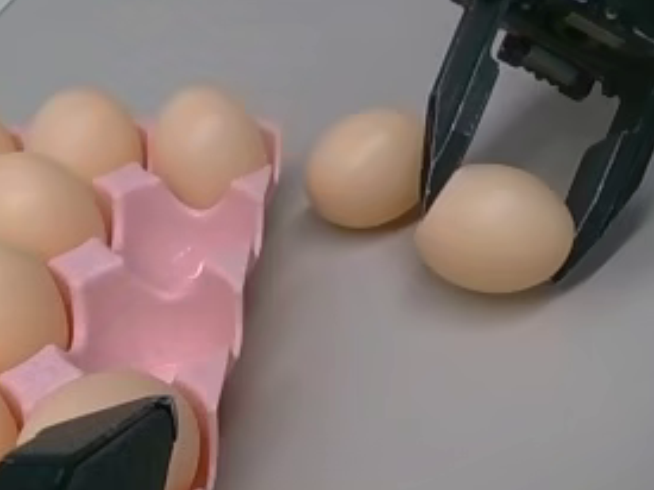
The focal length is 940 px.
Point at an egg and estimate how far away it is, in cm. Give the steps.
Location: (495, 236)
Opposite edges: (440, 195), (555, 271)
Size in the image = sqrt((555 - 440)^2 + (271 - 195)^2) = 138 px
Real size: about 4.2 cm
Depth = focal length * real size / size in the image = 940 * 4.2 / 138 = 28.6 cm
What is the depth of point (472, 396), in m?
0.268
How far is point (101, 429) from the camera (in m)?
0.087
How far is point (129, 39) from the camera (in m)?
0.446
